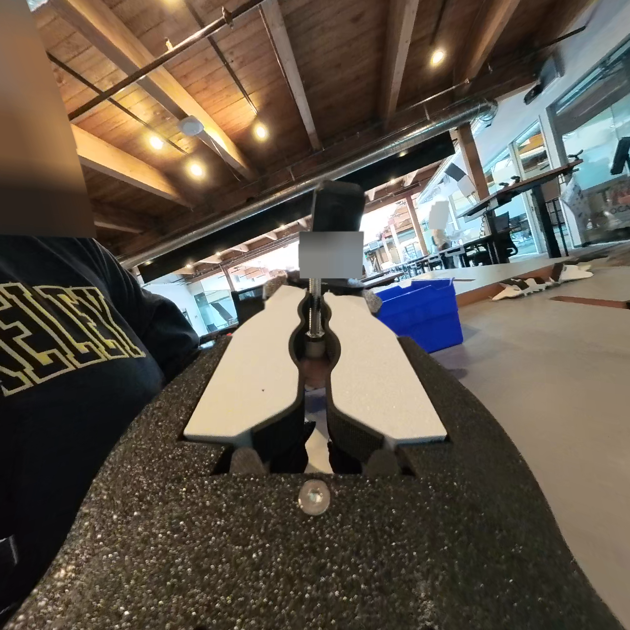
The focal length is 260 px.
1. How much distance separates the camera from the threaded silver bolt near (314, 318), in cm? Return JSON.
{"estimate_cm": 12.8}
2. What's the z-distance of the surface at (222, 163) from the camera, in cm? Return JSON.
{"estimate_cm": 412.1}
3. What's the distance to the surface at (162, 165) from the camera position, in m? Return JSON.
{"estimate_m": 3.827}
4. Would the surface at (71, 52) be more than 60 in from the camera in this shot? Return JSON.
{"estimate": true}
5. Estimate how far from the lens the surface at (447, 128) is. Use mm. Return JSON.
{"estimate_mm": 4266}
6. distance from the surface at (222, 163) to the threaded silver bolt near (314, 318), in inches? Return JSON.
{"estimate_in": 191.1}
